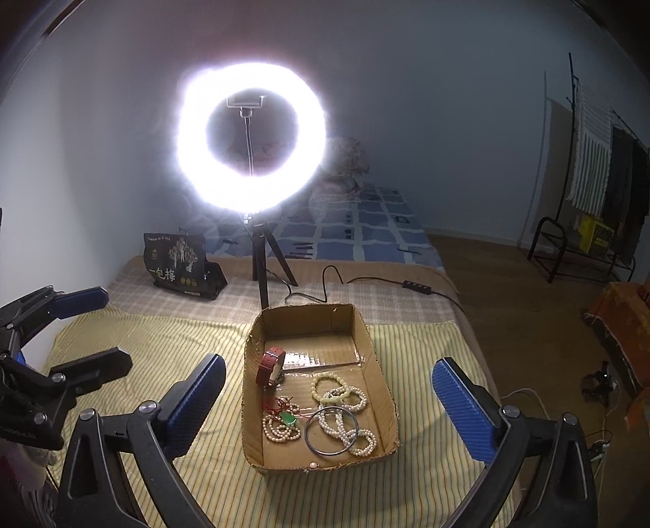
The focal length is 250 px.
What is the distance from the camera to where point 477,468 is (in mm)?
223

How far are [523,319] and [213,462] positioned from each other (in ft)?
4.384

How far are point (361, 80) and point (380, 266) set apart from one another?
1.366 m

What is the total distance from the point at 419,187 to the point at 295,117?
148.1 centimetres

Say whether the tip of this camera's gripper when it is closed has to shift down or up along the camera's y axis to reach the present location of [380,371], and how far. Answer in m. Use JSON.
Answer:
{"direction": "down", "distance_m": 0.081}

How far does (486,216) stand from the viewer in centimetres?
160.8

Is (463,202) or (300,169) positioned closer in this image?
(300,169)

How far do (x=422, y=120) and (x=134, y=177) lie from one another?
1627mm

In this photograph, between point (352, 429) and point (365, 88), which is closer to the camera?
point (352, 429)

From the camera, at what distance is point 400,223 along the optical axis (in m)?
1.018

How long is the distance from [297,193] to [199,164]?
83.3 centimetres

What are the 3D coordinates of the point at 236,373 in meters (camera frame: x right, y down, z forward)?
(-0.150, 0.150, 0.376)

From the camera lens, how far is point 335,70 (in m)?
1.180

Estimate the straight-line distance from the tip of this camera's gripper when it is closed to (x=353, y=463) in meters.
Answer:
0.171

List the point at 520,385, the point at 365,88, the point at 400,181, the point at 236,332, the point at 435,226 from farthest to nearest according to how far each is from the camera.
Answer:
the point at 435,226 → the point at 400,181 → the point at 365,88 → the point at 520,385 → the point at 236,332

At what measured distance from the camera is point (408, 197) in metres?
1.630

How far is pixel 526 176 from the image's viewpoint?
1342 mm

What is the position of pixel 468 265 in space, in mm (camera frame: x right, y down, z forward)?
(881, -105, 1386)

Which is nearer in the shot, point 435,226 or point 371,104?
point 371,104

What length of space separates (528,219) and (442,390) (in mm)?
2226

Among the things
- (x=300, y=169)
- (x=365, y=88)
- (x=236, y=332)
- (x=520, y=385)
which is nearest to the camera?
(x=300, y=169)

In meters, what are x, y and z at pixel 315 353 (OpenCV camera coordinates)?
(-0.020, 0.120, 0.406)

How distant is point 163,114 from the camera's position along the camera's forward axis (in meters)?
0.653

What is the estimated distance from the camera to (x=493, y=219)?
5.280 ft

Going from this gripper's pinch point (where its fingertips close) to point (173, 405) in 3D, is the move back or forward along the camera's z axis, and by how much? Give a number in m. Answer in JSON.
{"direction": "back", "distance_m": 0.060}

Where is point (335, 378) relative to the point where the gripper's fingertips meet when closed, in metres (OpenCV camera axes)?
(0.012, 0.110, 0.234)

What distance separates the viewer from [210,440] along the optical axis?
0.269 metres
